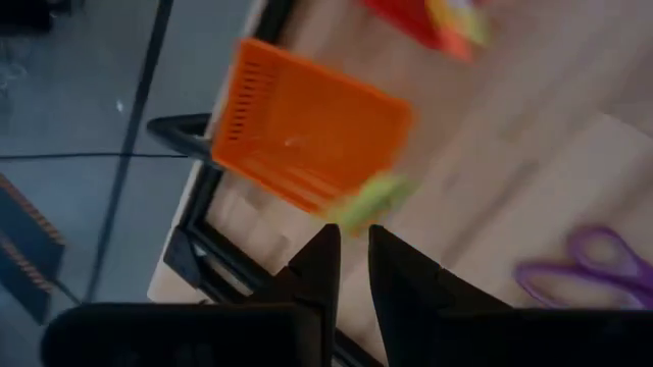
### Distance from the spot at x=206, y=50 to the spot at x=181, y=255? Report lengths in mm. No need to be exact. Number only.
1074

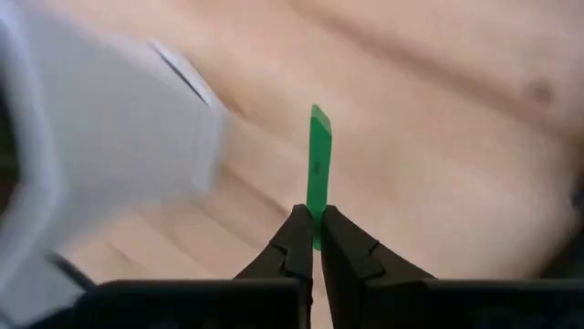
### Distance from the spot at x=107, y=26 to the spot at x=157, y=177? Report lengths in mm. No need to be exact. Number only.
141

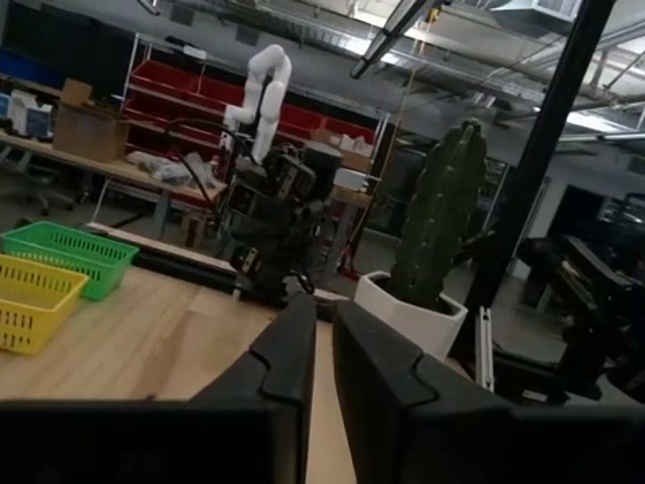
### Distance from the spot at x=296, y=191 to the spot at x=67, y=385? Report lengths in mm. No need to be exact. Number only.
351

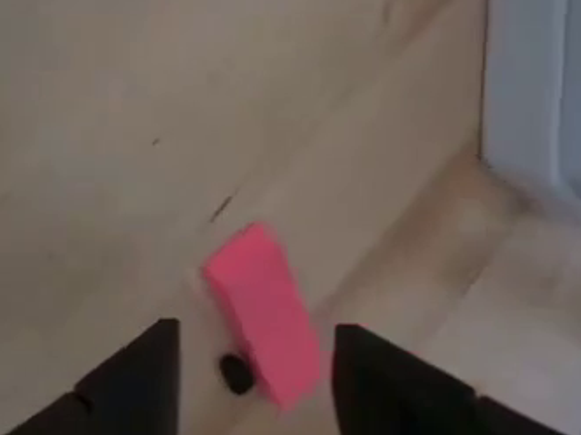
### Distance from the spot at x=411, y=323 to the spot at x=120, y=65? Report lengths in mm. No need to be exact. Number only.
135

